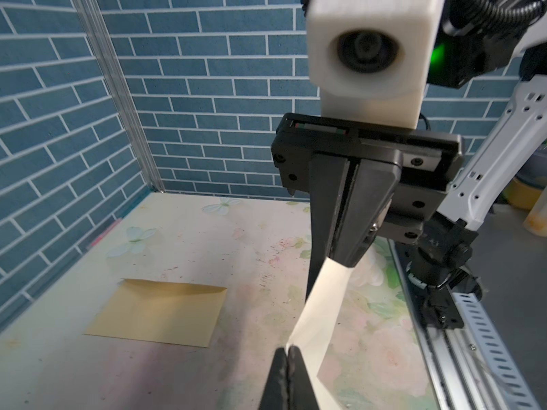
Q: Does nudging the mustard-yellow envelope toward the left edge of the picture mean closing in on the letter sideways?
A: no
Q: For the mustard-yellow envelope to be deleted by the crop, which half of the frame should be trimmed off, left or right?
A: left
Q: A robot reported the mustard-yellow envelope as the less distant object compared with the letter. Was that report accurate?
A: no
